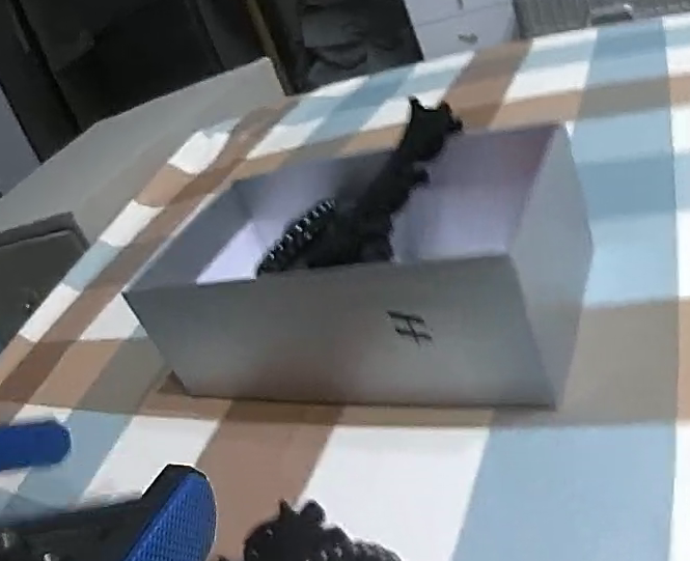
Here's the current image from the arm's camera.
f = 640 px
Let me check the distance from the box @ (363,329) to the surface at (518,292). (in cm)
The direct distance between the box @ (363,329) and the surface at (518,292) works out to 5.9cm.

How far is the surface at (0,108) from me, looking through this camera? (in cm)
The distance between the lens and the surface at (0,108) is 269.8cm.

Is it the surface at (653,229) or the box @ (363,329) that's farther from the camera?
Between the surface at (653,229) and the box @ (363,329), the object deeper in the scene is the surface at (653,229).

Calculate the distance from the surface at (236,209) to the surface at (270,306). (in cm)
The surface at (236,209) and the surface at (270,306) sit about 12.1cm from each other.

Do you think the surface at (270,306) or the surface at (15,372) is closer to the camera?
Looking at the surface at (270,306) and the surface at (15,372), what sits nearer the lens is the surface at (270,306).

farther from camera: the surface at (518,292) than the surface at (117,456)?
nope

